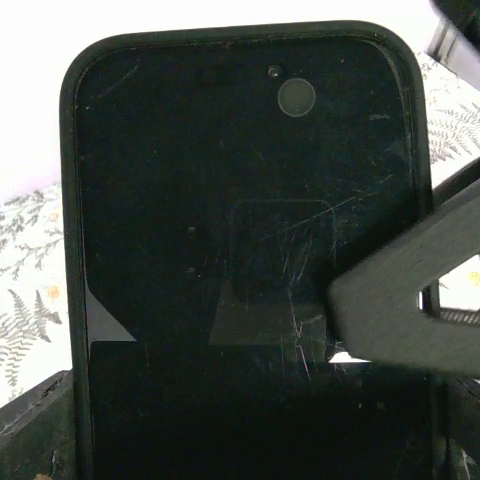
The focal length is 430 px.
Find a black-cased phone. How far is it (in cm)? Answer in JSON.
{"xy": [244, 144], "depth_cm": 8.9}
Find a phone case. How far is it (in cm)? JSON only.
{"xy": [377, 34], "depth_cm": 8.9}
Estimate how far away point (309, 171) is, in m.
0.09
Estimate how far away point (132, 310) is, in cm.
8.7
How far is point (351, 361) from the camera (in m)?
0.09
